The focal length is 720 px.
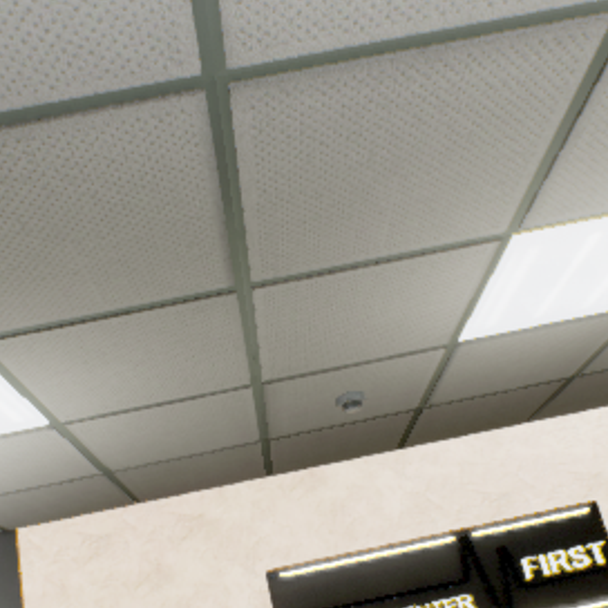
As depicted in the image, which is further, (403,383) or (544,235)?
(403,383)

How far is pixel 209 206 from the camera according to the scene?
2156 mm

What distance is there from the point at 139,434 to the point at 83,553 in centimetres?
181

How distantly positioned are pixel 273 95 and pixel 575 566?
4.42 metres

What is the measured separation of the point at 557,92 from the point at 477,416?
3.27 m

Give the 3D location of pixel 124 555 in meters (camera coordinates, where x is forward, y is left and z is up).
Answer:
(5.00, 1.33, -1.87)

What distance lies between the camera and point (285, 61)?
1.76 meters

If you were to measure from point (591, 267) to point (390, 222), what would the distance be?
1174 millimetres

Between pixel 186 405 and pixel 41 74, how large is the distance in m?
2.21

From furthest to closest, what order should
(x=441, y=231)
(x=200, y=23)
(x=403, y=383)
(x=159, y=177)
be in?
1. (x=403, y=383)
2. (x=441, y=231)
3. (x=159, y=177)
4. (x=200, y=23)

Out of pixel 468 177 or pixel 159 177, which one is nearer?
pixel 159 177

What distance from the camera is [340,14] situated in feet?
5.47

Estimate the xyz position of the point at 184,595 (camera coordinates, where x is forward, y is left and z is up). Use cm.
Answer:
(488, 87, -212)

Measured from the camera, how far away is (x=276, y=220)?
7.54ft

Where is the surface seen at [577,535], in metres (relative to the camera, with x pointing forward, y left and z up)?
(5.09, -1.97, -1.69)

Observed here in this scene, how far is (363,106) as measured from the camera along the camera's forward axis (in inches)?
76.4

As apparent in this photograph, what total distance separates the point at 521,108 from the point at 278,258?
2.90 feet

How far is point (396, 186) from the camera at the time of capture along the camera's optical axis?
2.29 m

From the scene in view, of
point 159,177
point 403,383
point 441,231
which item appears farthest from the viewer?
point 403,383

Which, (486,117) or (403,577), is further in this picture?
(403,577)

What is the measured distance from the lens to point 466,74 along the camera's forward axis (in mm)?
1933

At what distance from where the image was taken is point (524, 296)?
3.29m

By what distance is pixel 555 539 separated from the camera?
507 cm
